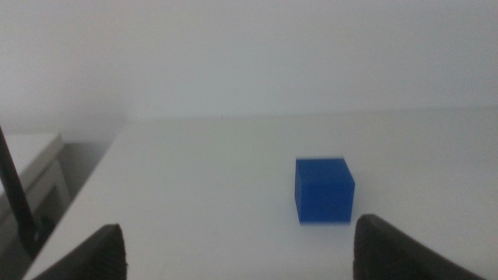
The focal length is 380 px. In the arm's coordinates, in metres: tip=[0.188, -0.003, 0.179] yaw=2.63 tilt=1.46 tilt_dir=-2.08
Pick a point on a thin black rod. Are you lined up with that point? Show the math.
Thin black rod: pixel (1, 159)
Going straight down, the gripper lands: below the image
Gap right in the image ≈ -0.263 m
Gap up in the image ≈ 0.285 m
Image right, in the arm's axes = (cos(yaw), sin(yaw)) = (cos(2.63), sin(2.63)) = (-0.872, 0.490)
Image up, in the arm's axes = (-sin(yaw), cos(yaw)) = (-0.490, -0.872)
Move = gap right × image right + gap up × image up = -0.263 × (-0.872, 0.490) + 0.285 × (-0.490, -0.872) = (0.090, -0.377) m
New position = tip + move = (0.188, -0.003) + (0.090, -0.377) = (0.278, -0.380) m
Length of the move = √(0.090² + (-0.377)²) = 0.388 m
Lined up (within 0.02 m)? 0.388 ≥ 0.02, so no
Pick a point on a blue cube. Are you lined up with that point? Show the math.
Blue cube: pixel (323, 191)
Going straight down, the gripper lands: below the image
Gap right in the image ≈ 0.084 m
Gap up in the image ≈ 0.218 m
Image right, in the arm's axes = (cos(yaw), sin(yaw)) = (cos(2.63), sin(2.63)) = (-0.872, 0.490)
Image up, in the arm's axes = (-sin(yaw), cos(yaw)) = (-0.490, -0.872)
Move = gap right × image right + gap up × image up = 0.084 × (-0.872, 0.490) + 0.218 × (-0.490, -0.872) = (-0.180, -0.149) m
New position = tip + move = (0.188, -0.003) + (-0.180, -0.149) = (0.008, -0.152) m
Length of the move = √((-0.180)² + (-0.149)²) = 0.234 m
Lined up (within 0.02 m)? 0.234 ≥ 0.02, so no
